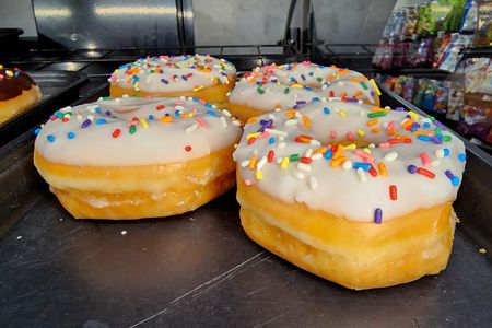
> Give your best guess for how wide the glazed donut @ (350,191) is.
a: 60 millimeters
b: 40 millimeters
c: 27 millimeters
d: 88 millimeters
d
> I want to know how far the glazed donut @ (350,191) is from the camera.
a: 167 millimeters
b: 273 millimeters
b
